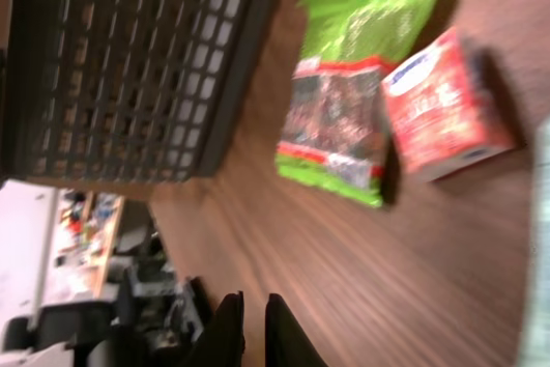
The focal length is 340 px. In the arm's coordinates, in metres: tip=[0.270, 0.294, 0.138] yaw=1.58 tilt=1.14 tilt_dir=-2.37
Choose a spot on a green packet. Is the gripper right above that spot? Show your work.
Green packet: pixel (362, 34)
Spot straight below the gripper: (495, 300)
Gap right in the image ≈ -0.046 m
Gap up in the image ≈ 0.188 m
Image right, in the arm's axes = (cos(yaw), sin(yaw)) = (cos(1.58), sin(1.58)) = (-0.009, 1.000)
Image up, in the arm's axes = (-sin(yaw), cos(yaw)) = (-1.000, -0.009)
Move = gap right × image right + gap up × image up = -0.046 × (-0.009, 1.000) + 0.188 × (-1.000, -0.009) = (-0.188, -0.048) m
Target = tip + move = (0.270, 0.294) + (-0.188, -0.048) = (0.082, 0.246) m
Length of the move = √((-0.188)² + (-0.048)²) = 0.194 m
Lined up (within 0.02 m)? 0.194 ≥ 0.02, so no
